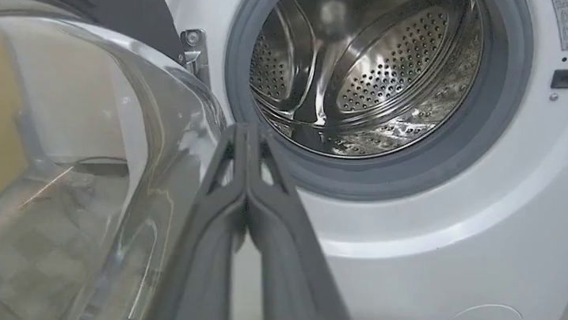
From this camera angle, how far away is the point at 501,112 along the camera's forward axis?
18.09 inches

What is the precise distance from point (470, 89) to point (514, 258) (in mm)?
240

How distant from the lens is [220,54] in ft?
1.41

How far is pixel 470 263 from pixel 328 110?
1.430 feet

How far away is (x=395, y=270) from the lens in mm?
571

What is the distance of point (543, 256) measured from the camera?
1.811 feet

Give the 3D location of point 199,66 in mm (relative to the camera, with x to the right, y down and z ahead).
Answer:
(-96, -105, 420)

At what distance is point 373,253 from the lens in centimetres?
56.0

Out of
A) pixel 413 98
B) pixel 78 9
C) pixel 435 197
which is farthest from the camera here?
pixel 413 98

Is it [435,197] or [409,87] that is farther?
[409,87]

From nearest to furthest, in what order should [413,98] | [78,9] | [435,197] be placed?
[78,9] < [435,197] < [413,98]

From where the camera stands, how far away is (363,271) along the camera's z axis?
0.57 metres

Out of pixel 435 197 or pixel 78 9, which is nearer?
pixel 78 9

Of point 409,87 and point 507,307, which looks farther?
point 409,87

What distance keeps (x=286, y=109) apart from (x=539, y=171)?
50.2 cm

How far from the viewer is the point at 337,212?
0.54m

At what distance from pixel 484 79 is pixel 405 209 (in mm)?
192

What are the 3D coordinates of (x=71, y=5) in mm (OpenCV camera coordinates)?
(-137, -99, 228)

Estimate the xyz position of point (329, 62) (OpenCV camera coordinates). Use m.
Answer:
(0.096, -0.208, 0.818)

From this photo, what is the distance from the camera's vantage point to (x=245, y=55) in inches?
16.84

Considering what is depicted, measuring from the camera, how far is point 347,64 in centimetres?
81.8

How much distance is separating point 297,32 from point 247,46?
0.38 m

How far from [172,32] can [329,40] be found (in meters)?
0.50
